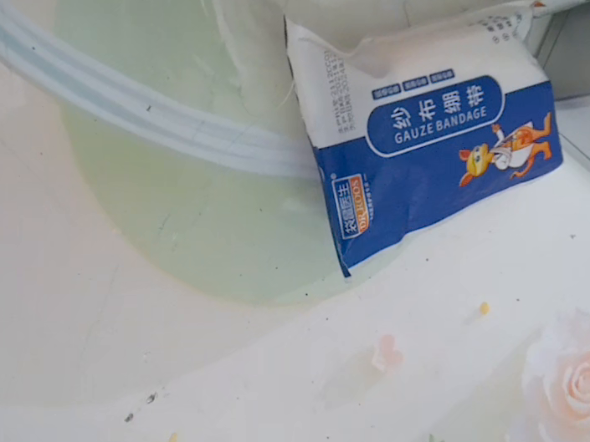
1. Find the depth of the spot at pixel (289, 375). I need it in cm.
26.3 centimetres
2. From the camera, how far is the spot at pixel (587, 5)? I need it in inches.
11.4 inches
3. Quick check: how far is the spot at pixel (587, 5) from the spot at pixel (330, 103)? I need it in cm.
15.6 centimetres
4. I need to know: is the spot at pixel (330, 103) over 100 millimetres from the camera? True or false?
true
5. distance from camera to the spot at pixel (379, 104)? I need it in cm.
23.6 centimetres
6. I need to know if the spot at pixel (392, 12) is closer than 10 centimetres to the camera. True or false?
false
